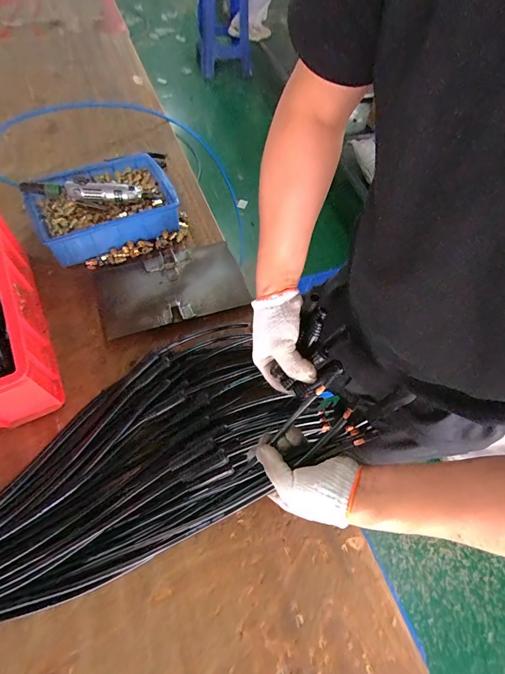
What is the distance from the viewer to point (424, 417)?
1.537 feet

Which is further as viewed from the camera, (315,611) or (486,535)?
(315,611)

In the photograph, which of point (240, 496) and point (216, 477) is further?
point (216, 477)

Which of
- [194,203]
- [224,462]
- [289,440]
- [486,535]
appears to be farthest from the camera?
[194,203]

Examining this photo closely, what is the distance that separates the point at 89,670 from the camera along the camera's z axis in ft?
1.39

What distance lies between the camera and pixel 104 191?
724 mm

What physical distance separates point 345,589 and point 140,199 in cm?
82.0

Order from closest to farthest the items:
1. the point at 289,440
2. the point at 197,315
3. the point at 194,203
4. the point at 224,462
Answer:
the point at 289,440, the point at 224,462, the point at 197,315, the point at 194,203

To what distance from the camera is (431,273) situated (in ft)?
0.94

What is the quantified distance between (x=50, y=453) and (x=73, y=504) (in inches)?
3.58

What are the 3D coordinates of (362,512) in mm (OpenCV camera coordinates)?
(118, 188, 359)

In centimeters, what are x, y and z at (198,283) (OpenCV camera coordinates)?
(-11.5, -11.5, 71.6)

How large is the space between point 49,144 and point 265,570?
113.1 centimetres

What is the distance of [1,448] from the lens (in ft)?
1.76

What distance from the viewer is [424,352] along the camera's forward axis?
1.124 ft

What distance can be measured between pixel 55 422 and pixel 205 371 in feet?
0.88

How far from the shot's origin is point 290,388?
17.84 inches

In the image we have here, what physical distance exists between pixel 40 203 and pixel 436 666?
1670 millimetres

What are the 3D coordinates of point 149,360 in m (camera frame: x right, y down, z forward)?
(-0.177, 0.040, 0.577)

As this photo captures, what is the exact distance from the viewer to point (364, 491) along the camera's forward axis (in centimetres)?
37.1

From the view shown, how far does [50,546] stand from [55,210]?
2.122ft

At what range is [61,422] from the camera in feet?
1.87

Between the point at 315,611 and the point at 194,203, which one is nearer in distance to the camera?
the point at 315,611
